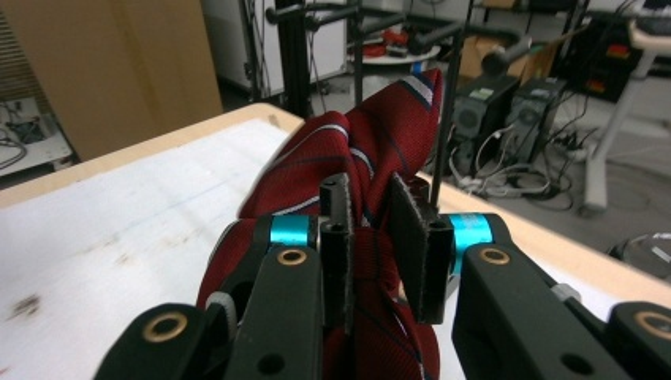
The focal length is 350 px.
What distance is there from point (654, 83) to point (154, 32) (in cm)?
214.7

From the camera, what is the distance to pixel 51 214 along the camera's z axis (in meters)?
0.372

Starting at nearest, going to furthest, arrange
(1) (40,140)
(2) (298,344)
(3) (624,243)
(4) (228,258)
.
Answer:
1. (2) (298,344)
2. (4) (228,258)
3. (3) (624,243)
4. (1) (40,140)

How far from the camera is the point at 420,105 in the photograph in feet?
0.454

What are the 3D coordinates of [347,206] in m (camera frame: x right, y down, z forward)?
(0.003, 0.004, 0.088)

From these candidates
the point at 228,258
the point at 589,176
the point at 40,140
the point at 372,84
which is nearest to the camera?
the point at 228,258

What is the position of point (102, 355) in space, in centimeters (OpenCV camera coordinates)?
(-16.6, 11.8, 24.2)

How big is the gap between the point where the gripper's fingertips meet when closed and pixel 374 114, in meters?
0.053

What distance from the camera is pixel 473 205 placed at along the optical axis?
396 millimetres

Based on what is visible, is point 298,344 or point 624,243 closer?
point 298,344

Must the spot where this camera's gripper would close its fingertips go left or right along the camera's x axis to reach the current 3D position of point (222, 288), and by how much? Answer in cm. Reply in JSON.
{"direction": "left", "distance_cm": 3.1}

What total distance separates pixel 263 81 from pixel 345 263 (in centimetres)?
134.0

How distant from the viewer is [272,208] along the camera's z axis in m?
0.128

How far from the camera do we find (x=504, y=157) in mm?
1592

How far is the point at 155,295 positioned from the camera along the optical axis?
28.4 cm

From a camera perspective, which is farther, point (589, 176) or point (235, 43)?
point (235, 43)

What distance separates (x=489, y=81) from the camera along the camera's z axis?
1555 millimetres

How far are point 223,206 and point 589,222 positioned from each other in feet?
4.681

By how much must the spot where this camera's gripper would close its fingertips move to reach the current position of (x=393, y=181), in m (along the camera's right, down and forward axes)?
(0.011, -0.009, 0.003)

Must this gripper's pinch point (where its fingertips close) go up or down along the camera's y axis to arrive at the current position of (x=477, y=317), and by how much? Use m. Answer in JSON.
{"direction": "down", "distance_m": 0.017}

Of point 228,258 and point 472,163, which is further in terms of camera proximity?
point 472,163

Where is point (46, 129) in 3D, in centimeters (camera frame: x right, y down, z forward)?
(-148.6, -31.1, 175.8)

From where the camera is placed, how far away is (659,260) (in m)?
1.054

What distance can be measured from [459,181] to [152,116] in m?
1.524

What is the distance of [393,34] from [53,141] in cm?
244.0

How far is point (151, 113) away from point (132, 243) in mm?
1638

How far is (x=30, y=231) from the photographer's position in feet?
1.149
